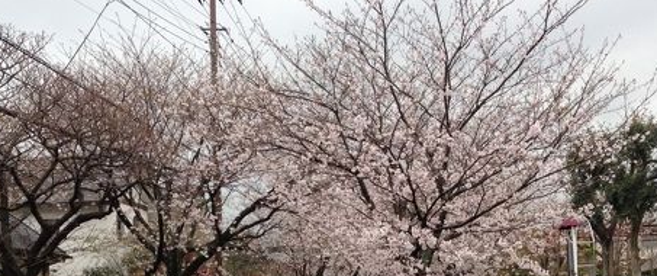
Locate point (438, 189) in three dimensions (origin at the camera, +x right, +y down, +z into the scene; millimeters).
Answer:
(1557, 728, 13085)

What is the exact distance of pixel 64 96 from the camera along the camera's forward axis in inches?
606

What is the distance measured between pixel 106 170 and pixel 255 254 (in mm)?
14020

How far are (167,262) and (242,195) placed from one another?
2415mm

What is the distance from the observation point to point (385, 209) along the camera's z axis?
1395 cm

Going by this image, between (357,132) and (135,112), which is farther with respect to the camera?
(135,112)

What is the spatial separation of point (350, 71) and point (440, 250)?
2920 millimetres

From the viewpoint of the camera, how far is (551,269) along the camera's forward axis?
31.4m

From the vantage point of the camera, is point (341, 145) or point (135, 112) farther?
point (135, 112)

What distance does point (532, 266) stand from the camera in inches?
604

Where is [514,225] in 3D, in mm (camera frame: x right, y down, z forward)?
(2831, 1339, 14065)

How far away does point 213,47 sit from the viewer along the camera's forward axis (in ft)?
69.1

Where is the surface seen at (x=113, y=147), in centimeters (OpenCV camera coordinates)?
(-350, 15, 1543)

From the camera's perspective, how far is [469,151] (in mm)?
12961

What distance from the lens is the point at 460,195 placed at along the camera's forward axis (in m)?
13.6

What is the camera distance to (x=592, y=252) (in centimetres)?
2599

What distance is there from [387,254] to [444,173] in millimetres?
1454

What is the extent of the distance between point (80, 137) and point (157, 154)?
333 centimetres

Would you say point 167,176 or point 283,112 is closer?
point 283,112

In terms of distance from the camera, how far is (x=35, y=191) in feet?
47.2

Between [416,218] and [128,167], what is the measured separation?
5.35 meters
